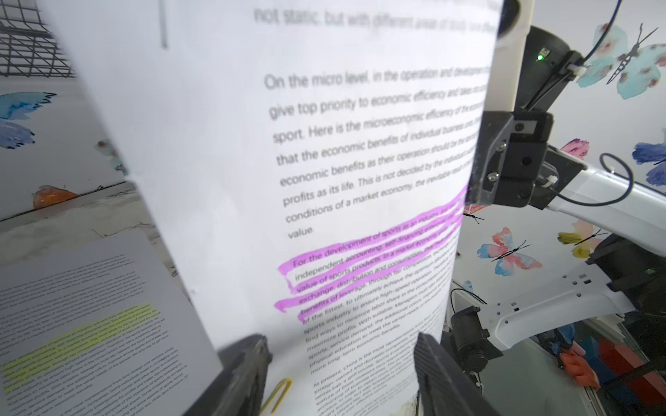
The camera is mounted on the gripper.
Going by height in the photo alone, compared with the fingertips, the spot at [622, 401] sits lower.
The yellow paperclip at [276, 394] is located 4.2 cm from the end effector's fingertips.
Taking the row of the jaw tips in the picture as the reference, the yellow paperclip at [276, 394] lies below it.
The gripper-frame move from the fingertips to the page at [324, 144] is 0.3 cm to the left, 7.4 cm up and 0.7 cm forward.
